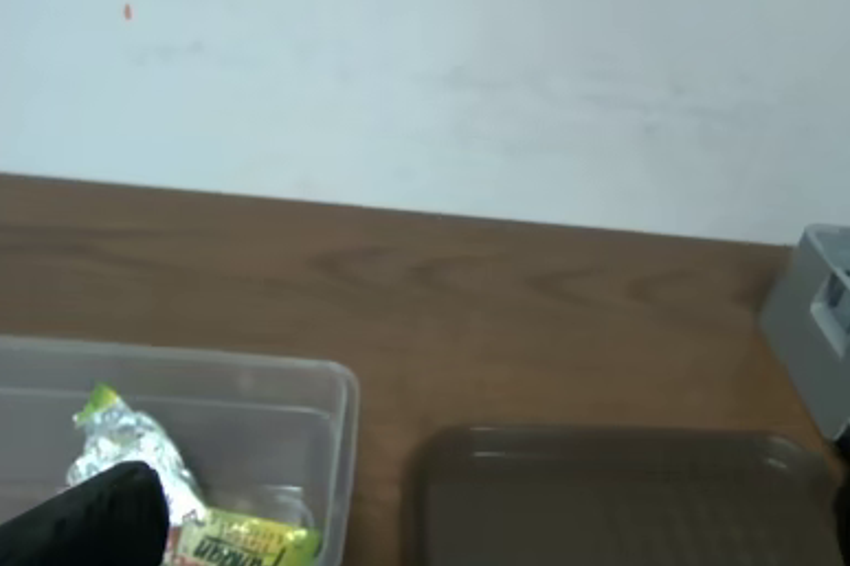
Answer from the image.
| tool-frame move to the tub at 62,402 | Left by 238 mm, down by 167 mm, forward by 232 mm |
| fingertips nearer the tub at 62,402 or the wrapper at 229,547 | The wrapper |
